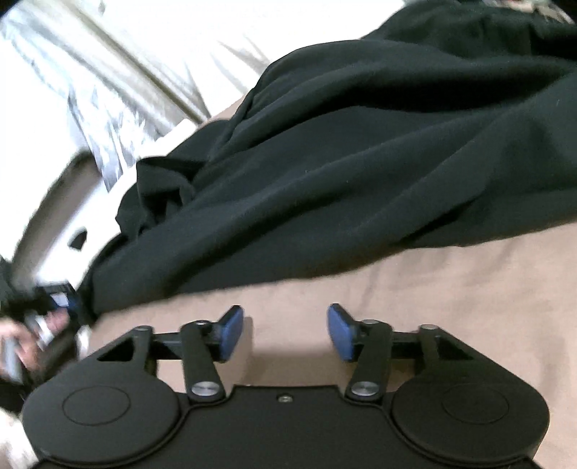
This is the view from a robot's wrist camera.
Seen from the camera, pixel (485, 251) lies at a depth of 125 mm.
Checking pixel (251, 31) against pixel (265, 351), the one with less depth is pixel (265, 351).
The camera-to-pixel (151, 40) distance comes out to 913 mm.
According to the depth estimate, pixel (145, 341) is 81 mm from the camera.
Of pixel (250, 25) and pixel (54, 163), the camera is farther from pixel (54, 163).
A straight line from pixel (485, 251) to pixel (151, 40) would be 1503 mm long.
